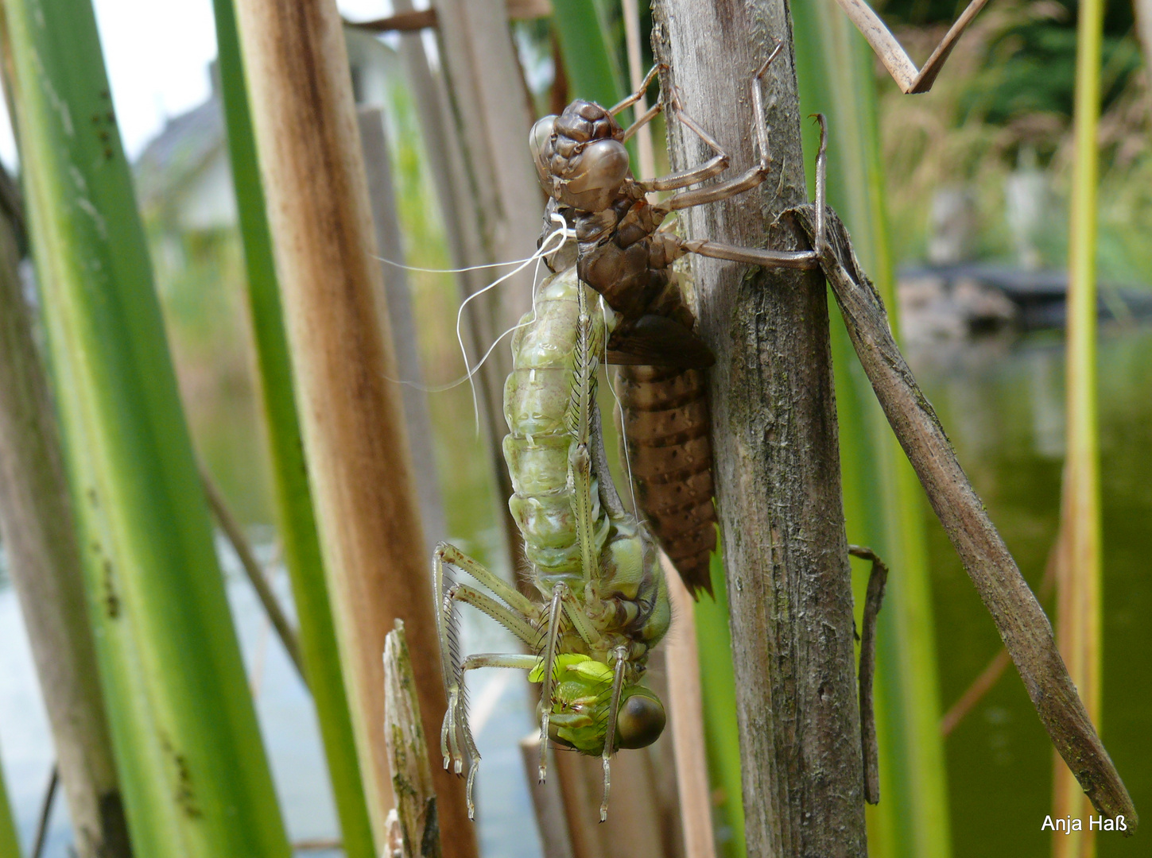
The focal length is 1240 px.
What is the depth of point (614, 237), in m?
0.11
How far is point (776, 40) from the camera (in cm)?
9.9
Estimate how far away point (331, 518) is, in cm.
12.4
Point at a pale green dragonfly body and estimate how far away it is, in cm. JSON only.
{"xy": [562, 552], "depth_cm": 11.1}
